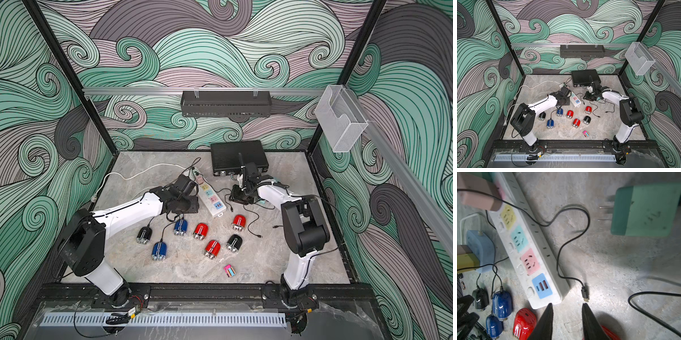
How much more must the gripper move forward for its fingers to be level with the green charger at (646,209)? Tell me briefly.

1.1 inches more.

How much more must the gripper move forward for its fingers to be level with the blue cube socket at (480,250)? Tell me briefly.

6.1 inches more.

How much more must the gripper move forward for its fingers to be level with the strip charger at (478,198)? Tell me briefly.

3.7 inches more.

